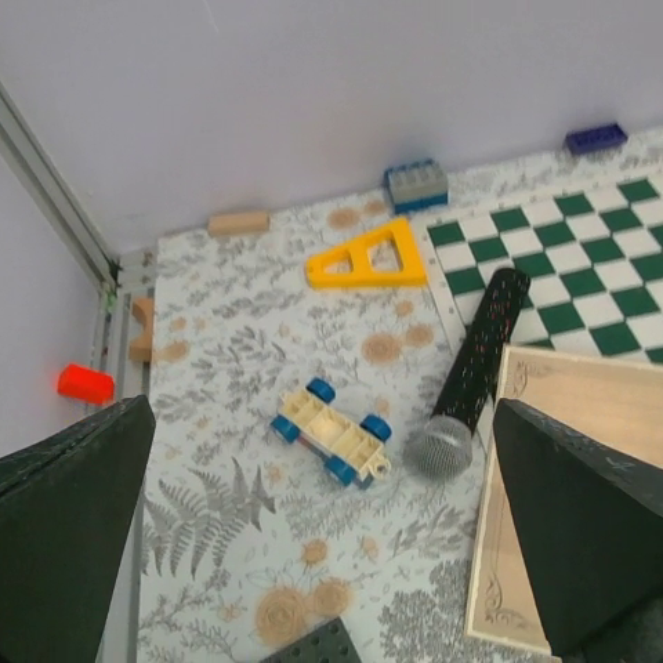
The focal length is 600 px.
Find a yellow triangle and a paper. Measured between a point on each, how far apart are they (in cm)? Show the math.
Yellow triangle: pixel (350, 254), depth ≈ 66.7 cm
Paper: pixel (651, 408), depth ≈ 49.8 cm
Gap across the image ≈ 29.1 cm
Depth gap = 66.7 − 49.8 = 16.9 cm
Total distance = √(gap across the image² + depth gap²) = √(29.1² + 16.9²) = 33.7 cm
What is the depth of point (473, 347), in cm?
54.0
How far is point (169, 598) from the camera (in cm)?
48.7
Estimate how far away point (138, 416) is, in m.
0.140
